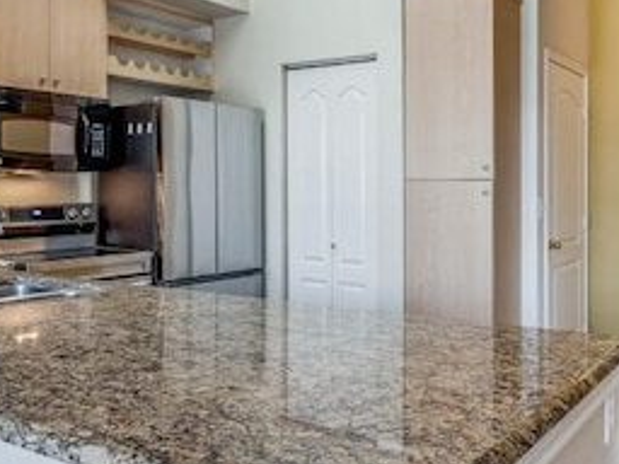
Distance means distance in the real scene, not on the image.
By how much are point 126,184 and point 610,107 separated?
3061 millimetres

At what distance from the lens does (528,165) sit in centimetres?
368

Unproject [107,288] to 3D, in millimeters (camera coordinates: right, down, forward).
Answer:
(-668, 192, 2568)

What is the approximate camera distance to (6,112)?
11.7 ft

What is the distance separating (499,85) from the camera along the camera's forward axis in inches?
134

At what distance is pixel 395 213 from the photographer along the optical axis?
3.75 metres

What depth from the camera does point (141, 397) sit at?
3.99 feet

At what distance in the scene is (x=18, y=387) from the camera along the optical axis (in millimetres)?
1318

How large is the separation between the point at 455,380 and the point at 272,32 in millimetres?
3432

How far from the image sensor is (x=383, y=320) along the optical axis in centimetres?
184

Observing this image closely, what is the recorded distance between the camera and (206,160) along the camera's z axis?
4008 millimetres

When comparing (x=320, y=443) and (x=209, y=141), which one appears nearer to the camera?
(x=320, y=443)

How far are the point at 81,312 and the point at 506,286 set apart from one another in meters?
2.21

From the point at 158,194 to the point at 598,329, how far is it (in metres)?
3.02

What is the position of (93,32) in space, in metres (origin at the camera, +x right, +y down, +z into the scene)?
(-1.12, -1.08, 3.96)

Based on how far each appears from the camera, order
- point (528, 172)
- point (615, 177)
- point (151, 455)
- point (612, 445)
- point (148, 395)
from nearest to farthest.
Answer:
point (151, 455)
point (148, 395)
point (612, 445)
point (528, 172)
point (615, 177)

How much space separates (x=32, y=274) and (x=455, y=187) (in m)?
1.97

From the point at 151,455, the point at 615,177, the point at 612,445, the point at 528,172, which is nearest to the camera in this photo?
the point at 151,455

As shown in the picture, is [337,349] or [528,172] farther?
[528,172]

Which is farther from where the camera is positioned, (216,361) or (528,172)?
(528,172)

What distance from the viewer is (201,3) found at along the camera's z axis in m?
4.26

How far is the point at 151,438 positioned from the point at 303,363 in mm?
438

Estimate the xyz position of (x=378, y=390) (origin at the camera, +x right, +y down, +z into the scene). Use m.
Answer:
(0.13, 0.27, 1.20)
